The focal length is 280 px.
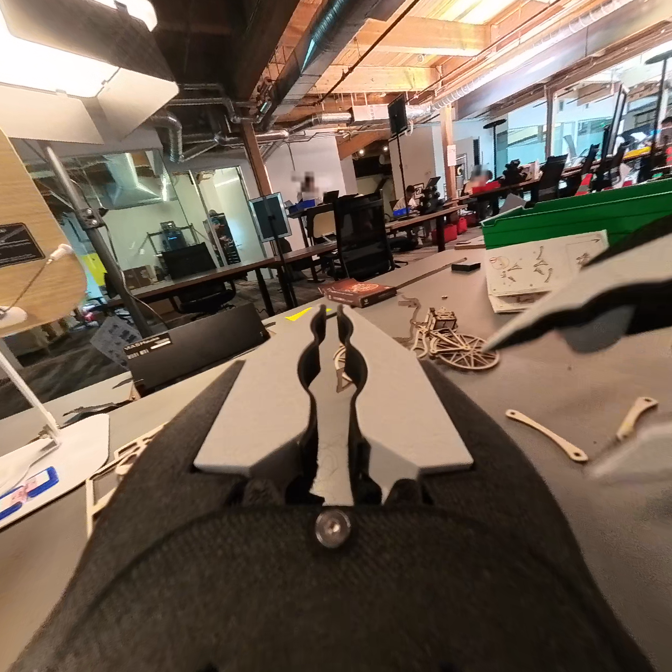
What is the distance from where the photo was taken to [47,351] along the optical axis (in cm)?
447.9

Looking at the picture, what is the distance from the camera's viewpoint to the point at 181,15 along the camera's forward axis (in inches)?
118.51

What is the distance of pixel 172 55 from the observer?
349.1cm

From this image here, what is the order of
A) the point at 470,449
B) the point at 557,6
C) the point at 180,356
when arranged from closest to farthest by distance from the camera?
the point at 470,449
the point at 180,356
the point at 557,6

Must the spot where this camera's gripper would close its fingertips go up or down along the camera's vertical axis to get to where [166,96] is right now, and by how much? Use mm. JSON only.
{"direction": "up", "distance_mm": 374}

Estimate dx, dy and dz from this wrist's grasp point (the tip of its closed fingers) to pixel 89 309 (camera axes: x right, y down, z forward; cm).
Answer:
(-410.7, -41.9, 453.7)

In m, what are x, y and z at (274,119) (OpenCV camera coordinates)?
(-1.011, -3.547, 4.613)

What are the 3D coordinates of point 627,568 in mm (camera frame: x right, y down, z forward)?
(131, 104, 127)

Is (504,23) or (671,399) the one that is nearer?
(671,399)

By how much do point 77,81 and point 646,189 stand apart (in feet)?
3.44

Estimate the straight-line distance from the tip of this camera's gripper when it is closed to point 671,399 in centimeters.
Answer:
25.5

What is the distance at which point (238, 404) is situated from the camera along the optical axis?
0.259ft

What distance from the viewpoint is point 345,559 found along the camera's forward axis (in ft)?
0.15

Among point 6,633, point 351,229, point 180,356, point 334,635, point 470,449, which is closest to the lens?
point 334,635

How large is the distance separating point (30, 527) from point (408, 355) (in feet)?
1.13

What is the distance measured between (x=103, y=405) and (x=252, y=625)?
0.50m

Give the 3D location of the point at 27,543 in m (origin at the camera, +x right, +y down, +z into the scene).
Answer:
(-0.240, 0.161, 0.219)

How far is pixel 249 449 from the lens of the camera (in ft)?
0.22

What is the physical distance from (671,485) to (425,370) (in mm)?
178

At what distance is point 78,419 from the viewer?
0.41m

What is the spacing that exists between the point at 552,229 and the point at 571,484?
0.51m

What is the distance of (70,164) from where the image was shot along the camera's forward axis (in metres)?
4.16

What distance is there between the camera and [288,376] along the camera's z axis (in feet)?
0.29

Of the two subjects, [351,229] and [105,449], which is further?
[351,229]

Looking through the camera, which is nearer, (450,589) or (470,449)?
(450,589)

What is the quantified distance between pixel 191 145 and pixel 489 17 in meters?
5.38

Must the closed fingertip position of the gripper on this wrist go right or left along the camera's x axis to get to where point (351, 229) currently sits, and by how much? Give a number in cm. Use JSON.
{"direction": "right", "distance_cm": 12.6}
